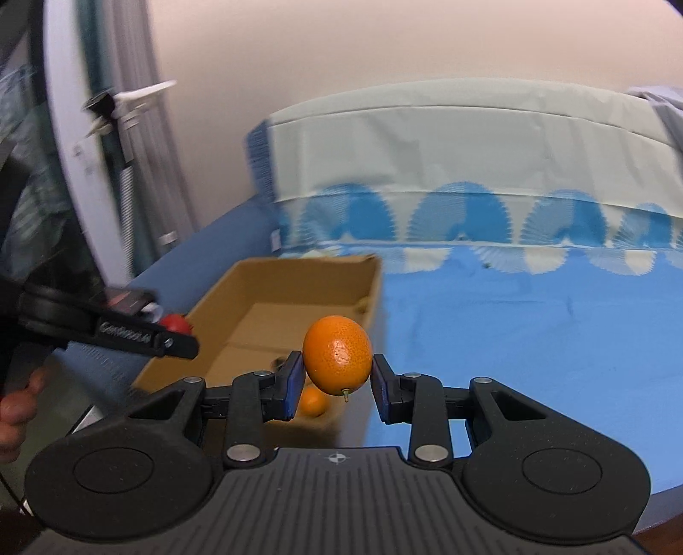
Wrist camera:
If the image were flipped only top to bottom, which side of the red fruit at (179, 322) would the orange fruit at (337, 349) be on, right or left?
Right.

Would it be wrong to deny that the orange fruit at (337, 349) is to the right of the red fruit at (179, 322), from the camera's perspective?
Yes.

